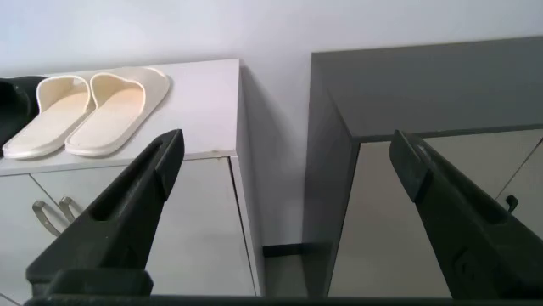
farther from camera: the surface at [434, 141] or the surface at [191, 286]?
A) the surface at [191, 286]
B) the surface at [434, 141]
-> A
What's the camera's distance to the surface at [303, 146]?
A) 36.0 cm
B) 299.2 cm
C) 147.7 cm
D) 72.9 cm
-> D
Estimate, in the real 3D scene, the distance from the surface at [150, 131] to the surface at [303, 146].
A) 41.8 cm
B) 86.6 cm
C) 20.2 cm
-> A
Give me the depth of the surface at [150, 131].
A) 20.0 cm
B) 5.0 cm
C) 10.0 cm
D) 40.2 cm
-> D
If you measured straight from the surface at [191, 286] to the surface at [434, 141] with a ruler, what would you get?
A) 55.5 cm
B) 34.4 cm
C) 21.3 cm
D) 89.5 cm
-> A
